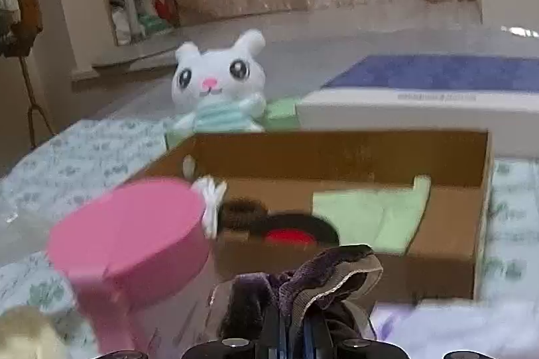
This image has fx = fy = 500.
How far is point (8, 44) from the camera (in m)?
1.14
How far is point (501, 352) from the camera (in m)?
0.20
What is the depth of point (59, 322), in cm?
39.2
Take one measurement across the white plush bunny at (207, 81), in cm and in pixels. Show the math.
Physical size ≈ 12.3 cm
Opposite edges: (172, 82), (264, 80)
Size in pixels = sqrt((264 - 172)^2 + (82 - 80)^2) = 92 px
